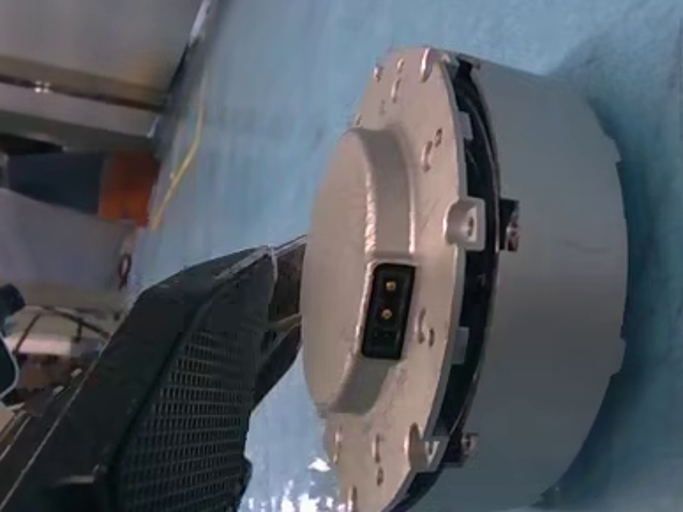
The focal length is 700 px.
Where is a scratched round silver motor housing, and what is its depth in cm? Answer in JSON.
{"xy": [463, 288], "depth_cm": 11.0}
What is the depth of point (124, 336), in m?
0.073
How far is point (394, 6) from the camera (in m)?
0.270
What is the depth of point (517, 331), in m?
0.111
